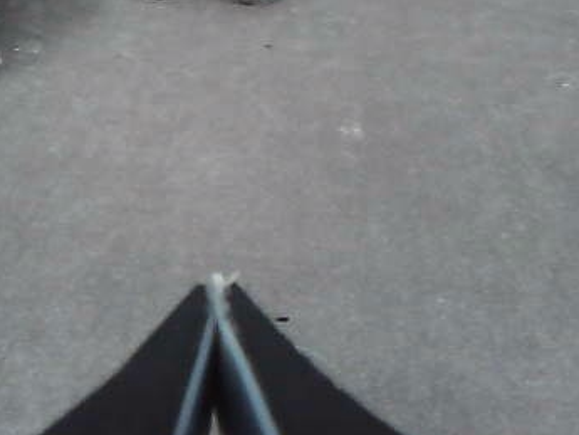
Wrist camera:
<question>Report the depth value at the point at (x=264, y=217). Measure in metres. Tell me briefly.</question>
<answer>It's 0.348 metres away.</answer>
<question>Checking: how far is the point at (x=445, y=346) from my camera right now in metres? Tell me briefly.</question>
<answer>Depth: 0.301 metres.</answer>
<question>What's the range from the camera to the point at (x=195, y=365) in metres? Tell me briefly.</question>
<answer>Maybe 0.098 metres.</answer>
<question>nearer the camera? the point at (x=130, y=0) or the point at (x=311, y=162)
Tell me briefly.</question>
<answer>The point at (x=311, y=162) is nearer.</answer>
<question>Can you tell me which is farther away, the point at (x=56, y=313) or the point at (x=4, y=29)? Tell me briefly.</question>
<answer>Looks like the point at (x=4, y=29).</answer>
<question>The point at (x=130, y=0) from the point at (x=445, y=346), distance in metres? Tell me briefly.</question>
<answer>I'd say 0.351 metres.</answer>
